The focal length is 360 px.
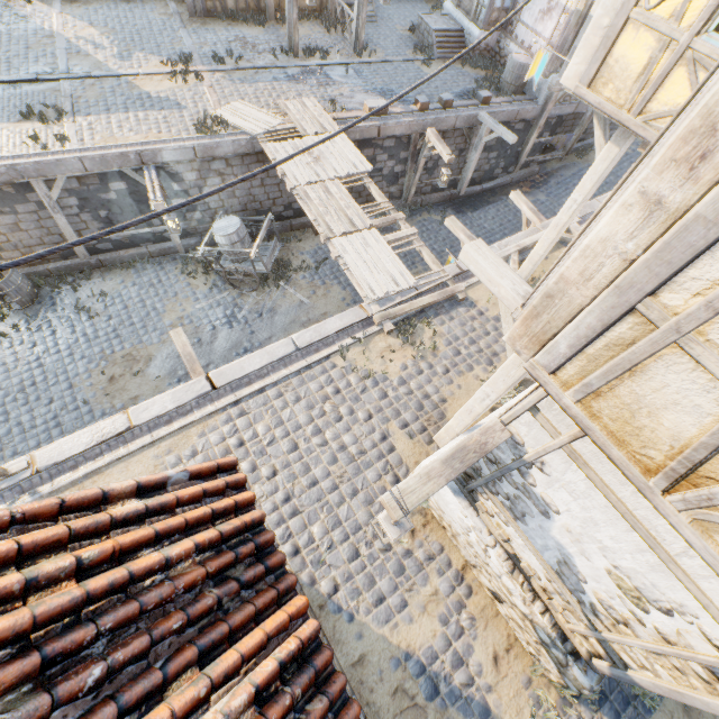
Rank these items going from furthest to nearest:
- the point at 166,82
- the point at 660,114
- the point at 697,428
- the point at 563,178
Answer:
the point at 563,178
the point at 166,82
the point at 660,114
the point at 697,428

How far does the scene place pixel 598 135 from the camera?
628 centimetres

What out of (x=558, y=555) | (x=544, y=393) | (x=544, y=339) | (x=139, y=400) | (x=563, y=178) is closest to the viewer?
(x=544, y=339)

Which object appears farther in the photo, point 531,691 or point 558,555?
point 531,691

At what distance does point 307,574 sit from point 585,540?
387cm

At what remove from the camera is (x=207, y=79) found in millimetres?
12266

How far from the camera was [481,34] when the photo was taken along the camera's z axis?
14836mm

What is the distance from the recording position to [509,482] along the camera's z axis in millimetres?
4305

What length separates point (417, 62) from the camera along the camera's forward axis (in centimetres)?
1494

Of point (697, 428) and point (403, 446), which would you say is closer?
point (697, 428)

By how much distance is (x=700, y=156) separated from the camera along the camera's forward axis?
1600mm

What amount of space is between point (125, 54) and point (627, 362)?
57.9 feet

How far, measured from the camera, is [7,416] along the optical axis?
9.21 m

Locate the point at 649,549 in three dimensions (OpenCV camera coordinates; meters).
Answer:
(2.43, 1.59, 3.01)

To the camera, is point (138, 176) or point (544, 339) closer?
point (544, 339)

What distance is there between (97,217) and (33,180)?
1583 millimetres

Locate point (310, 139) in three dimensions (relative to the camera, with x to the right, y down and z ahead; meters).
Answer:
(-1.46, -6.56, 10.73)

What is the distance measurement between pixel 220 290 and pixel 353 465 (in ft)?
27.3

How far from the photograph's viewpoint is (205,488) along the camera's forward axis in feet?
9.45

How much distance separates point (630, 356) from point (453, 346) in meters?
5.75

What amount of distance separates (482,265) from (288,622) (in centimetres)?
372

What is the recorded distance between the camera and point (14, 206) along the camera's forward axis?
9859 millimetres

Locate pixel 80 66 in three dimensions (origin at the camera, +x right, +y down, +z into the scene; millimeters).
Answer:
(-9100, -9540, 11719)
